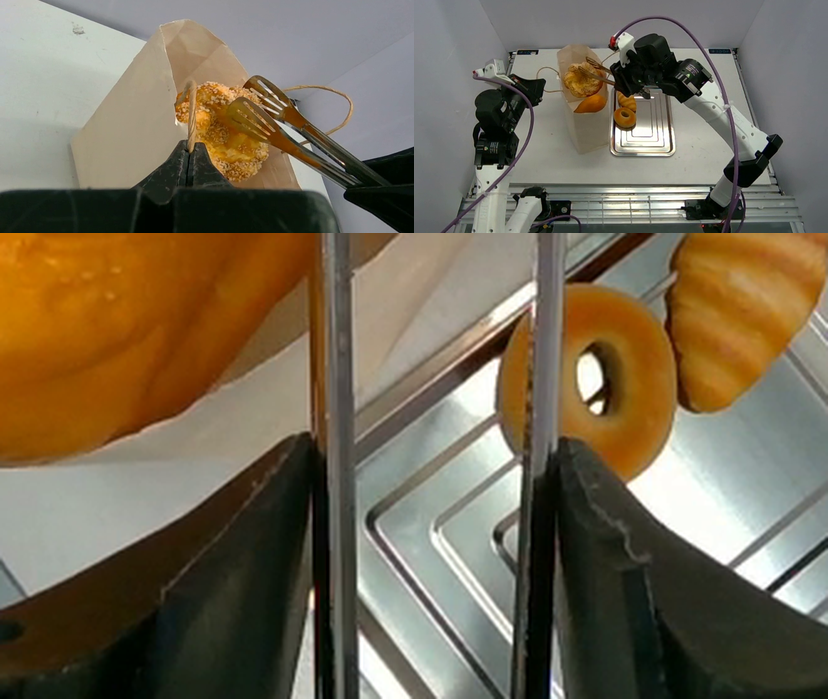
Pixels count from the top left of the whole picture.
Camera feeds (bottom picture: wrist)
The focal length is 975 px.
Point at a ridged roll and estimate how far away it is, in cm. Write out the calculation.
Pixel: (752, 273)
Edges: (668, 295), (813, 309)
Apparent size = √((813 − 668)² + (309 − 295)²) = 146 px
Physical size ≈ 6.8 cm
Distance from the camera = focal length × physical size / apparent size = 975 × 6.8 / 146 = 45.4 cm
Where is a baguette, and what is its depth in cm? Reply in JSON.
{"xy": [53, 271], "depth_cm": 17.7}
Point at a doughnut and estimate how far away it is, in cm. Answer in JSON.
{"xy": [588, 382], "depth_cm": 45.9}
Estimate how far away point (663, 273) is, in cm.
49.3
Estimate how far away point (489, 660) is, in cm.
47.3
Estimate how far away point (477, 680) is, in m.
0.472
